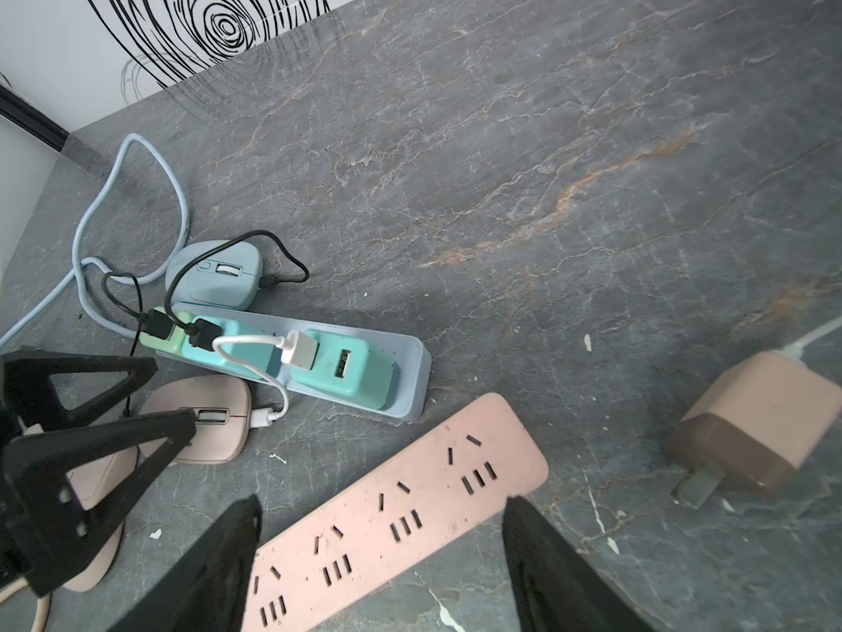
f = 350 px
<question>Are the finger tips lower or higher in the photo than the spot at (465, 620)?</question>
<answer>Higher.</answer>
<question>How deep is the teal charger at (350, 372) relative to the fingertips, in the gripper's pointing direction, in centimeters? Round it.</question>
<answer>~7cm.</answer>
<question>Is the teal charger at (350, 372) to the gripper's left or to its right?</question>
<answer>Left.</answer>
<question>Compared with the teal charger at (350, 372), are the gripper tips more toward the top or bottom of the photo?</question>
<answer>Bottom.</answer>
